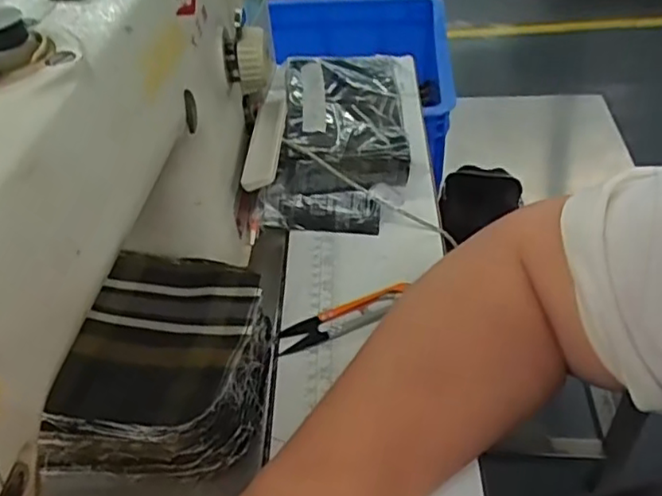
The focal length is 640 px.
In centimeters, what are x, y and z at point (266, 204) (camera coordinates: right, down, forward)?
(-4.8, -3.3, 47.9)

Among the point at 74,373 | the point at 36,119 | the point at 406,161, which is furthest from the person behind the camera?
the point at 406,161

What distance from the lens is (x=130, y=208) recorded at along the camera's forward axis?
28.3 centimetres

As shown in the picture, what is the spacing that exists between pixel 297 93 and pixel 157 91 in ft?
0.655

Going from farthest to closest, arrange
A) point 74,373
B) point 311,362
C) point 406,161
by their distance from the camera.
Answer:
1. point 406,161
2. point 311,362
3. point 74,373

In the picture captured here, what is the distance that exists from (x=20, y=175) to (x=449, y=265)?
8.75 inches

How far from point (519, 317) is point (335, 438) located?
11.3cm

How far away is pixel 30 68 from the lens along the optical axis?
0.243 metres

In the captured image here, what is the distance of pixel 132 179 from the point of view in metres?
0.289

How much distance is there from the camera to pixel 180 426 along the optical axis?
319mm

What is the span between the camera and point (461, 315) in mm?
325

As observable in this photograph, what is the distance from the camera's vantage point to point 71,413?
0.334 meters

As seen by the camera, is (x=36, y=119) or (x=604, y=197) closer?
(x=36, y=119)

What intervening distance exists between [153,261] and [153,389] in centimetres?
9.6

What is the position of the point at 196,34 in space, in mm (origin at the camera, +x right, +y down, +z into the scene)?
(-78, -125, 371)

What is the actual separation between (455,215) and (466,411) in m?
0.565

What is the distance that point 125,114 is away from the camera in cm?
28.7

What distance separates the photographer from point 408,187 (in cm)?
47.7

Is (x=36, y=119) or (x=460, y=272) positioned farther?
(x=460, y=272)

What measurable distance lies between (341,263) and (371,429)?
0.572 ft

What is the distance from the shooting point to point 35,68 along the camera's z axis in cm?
24.4

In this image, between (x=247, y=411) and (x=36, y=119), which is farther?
(x=247, y=411)

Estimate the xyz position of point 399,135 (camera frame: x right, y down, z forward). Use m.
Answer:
(0.049, -0.082, 0.461)
